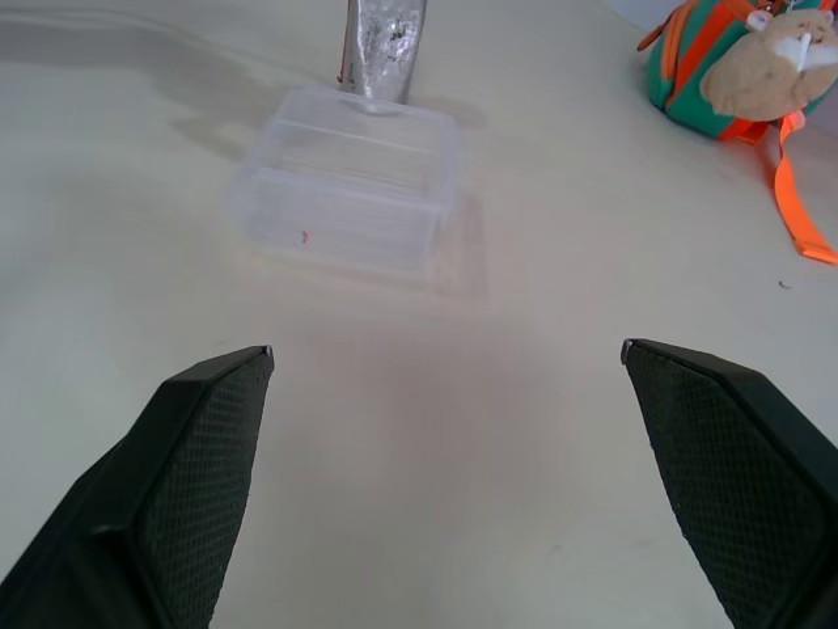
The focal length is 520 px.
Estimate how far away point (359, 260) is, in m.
0.273
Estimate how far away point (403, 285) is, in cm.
26.9
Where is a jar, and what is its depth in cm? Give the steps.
Pixel: (382, 41)
Edge pixels: (345, 42), (416, 52)
Size in pixels = √((416 − 345)² + (52 − 42)²) = 72 px
Actual size ≈ 5.0 cm
Depth = focal length × actual size / size in pixels = 520 × 5.0 / 72 = 36.1 cm
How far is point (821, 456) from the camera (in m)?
0.061
